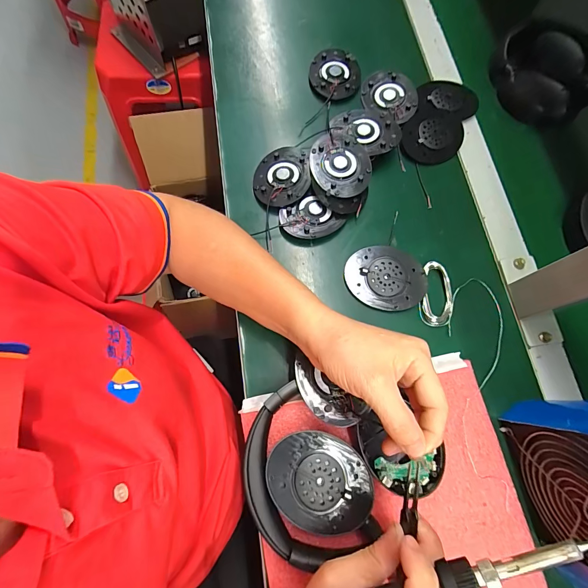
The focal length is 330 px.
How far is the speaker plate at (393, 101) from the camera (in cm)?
42.2
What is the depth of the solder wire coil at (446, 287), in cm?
35.0
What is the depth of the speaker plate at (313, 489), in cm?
27.2
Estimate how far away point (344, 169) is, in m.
0.375
